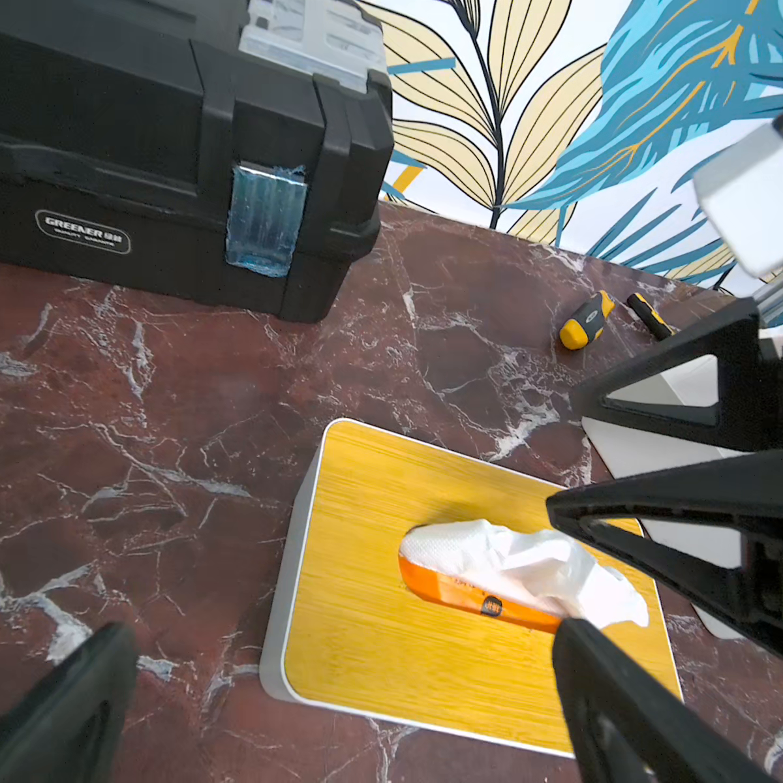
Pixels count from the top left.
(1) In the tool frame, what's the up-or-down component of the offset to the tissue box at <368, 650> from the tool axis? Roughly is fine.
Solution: down: 0.10 m
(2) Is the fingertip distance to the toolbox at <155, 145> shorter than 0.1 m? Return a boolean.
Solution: false
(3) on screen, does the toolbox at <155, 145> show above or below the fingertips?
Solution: above
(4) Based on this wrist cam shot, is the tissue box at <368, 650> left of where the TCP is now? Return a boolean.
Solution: false
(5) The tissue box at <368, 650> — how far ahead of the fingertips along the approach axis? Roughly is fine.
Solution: ~0.06 m
